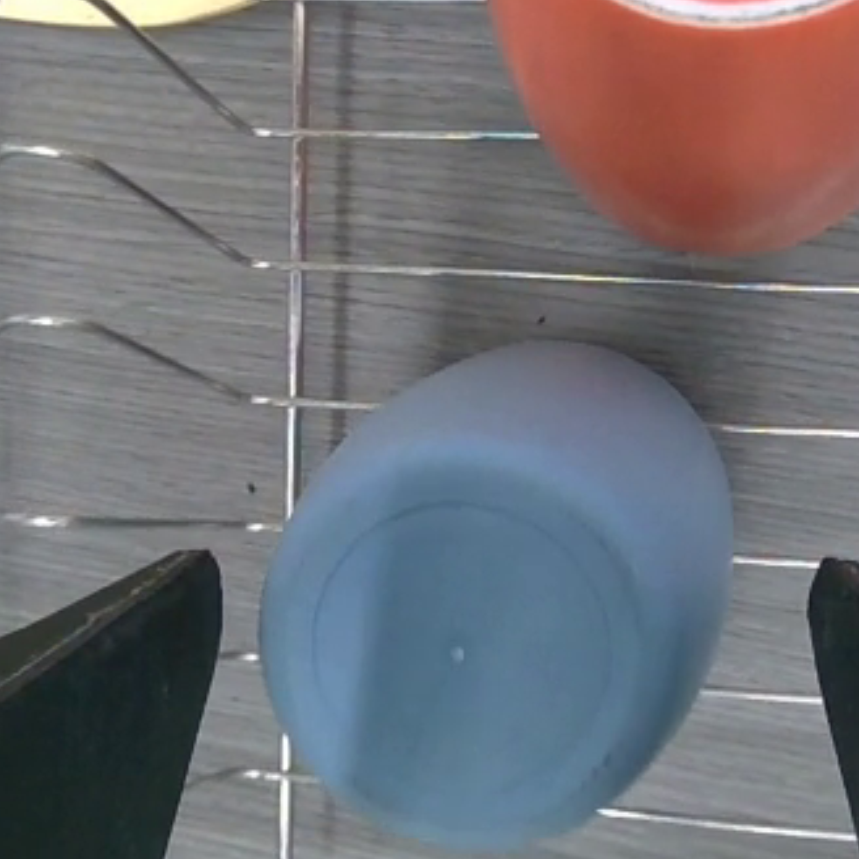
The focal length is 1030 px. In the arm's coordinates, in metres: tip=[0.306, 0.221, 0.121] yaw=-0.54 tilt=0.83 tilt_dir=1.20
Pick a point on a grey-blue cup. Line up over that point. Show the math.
Grey-blue cup: at (472, 619)
Going straight down, the gripper lands at: (508, 583)
Error right in the picture: about 0.002 m
Error up in the picture: about 0.001 m
Picture right, in the arm's axes = (cos(yaw), sin(yaw)) = (cos(-0.54), sin(-0.54)) = (0.858, -0.514)
Picture up, in the arm's axes = (-sin(yaw), cos(yaw)) = (0.514, 0.858)
Move = error right * picture right + error up * picture up = 0.002 * (0.858, -0.514) + 0.001 * (0.514, 0.858) = (0.002, 0.000) m
Goal = tip + move = (0.306, 0.221) + (0.002, 0.000) = (0.308, 0.221) m
Distance to move = sqrt(0.002^2 + 0.000^2) = 0.002 m
Lined up before the move (within 0.02 m)? 0.002 < 0.02, so yes
